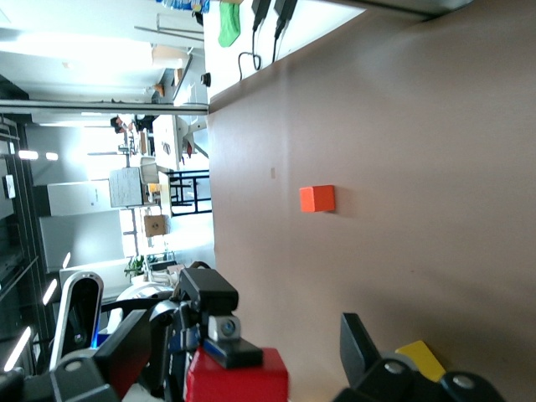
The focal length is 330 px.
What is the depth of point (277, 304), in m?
0.919
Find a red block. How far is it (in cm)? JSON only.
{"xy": [211, 383], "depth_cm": 20.6}
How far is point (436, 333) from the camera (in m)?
0.439
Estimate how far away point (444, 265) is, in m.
0.418
